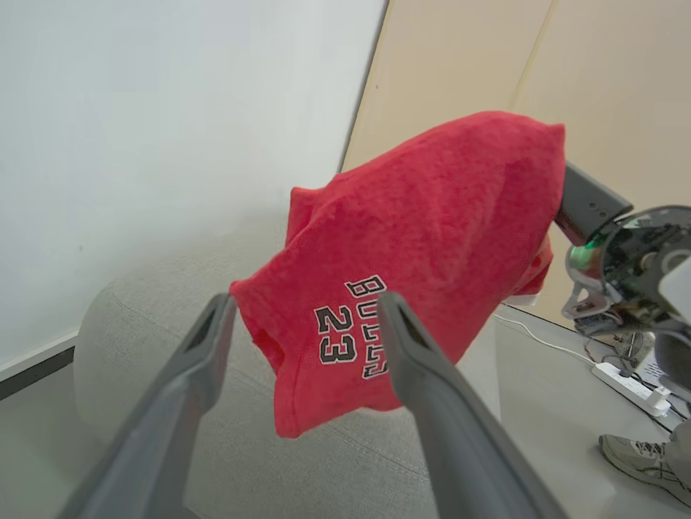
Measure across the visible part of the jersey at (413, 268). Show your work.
True span ≈ 18.1 cm
Opposite edges: (252, 338), (558, 206)
Span in the image = sqrt((558 - 252)^2 + (338 - 206)^2) = 333 px
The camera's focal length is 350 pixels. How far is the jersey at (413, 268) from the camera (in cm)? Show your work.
Depth = focal length * true span / span in the image = 350 * 18.1 / 333 = 19.0 cm
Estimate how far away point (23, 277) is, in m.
0.58
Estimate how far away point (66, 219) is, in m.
0.61
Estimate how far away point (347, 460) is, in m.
0.34
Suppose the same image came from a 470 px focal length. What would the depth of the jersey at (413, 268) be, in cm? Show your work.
Depth = focal length * true span / span in the image = 470 * 18.1 / 333 = 25.5 cm
